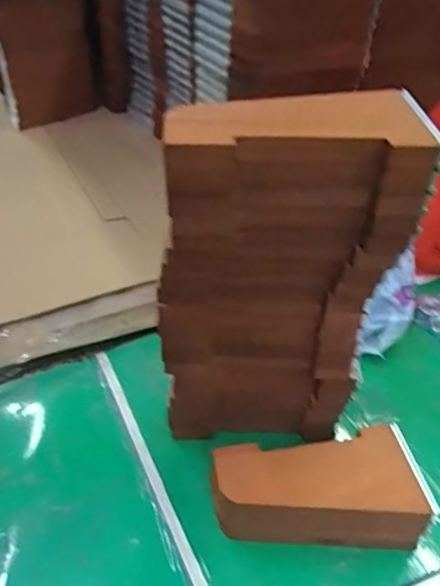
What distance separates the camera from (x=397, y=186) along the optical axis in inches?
12.13

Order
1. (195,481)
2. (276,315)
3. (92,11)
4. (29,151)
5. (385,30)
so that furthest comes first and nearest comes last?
(29,151) > (92,11) > (385,30) > (195,481) > (276,315)

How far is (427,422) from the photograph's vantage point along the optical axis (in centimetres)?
52.9

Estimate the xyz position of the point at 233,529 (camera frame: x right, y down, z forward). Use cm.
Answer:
(1.1, 18.6, 42.3)

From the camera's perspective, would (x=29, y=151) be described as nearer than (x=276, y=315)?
No

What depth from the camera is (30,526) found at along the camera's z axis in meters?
0.432

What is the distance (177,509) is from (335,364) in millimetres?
179

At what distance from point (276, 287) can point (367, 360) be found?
9.22 inches

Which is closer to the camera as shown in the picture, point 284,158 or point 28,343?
point 284,158

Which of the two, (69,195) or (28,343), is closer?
(28,343)

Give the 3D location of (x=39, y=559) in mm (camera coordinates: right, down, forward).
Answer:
(-138, 204, 413)

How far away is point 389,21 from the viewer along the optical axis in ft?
2.323

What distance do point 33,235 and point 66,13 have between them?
0.585 meters

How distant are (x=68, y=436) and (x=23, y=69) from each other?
0.752 meters

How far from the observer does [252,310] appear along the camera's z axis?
40.0cm

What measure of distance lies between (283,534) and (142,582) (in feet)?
0.368

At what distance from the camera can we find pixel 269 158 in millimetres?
296

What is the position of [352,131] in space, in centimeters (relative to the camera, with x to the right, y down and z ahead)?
(7.4, -9.0, 30.3)

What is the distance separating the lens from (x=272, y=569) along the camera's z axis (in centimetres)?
41.4

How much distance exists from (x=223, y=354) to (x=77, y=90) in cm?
85.0

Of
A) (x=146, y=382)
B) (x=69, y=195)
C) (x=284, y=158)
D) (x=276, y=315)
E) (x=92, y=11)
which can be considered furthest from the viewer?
(x=69, y=195)

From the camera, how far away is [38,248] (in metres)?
1.400

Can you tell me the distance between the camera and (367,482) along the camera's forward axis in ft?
1.331
